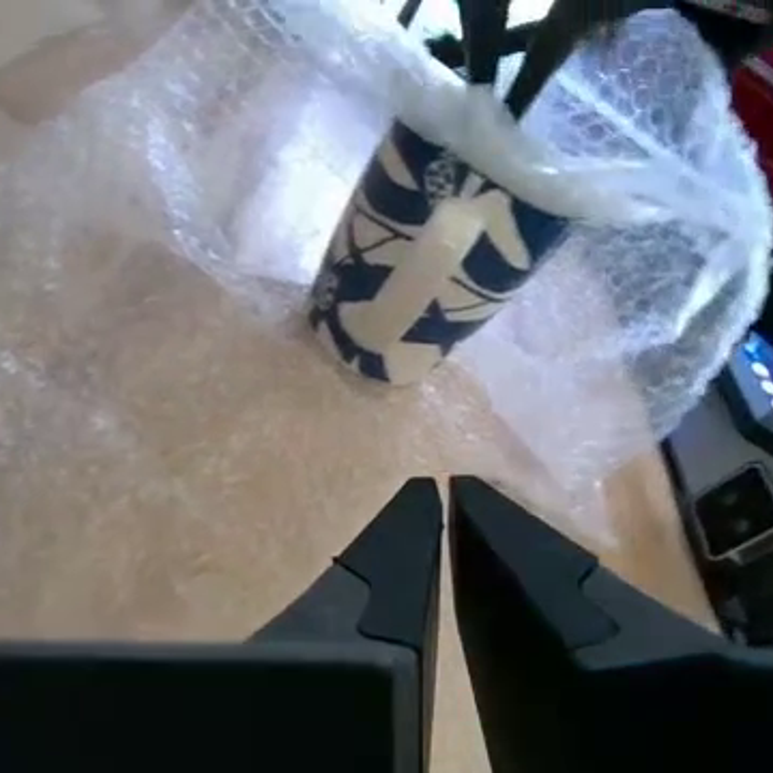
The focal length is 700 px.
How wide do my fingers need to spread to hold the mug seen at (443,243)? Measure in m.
~0.074 metres.
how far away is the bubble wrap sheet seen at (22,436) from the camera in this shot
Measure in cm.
~20.2 centimetres.
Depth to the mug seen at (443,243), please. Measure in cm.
~25.2 centimetres.
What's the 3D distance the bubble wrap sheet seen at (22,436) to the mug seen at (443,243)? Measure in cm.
~15.3 centimetres.
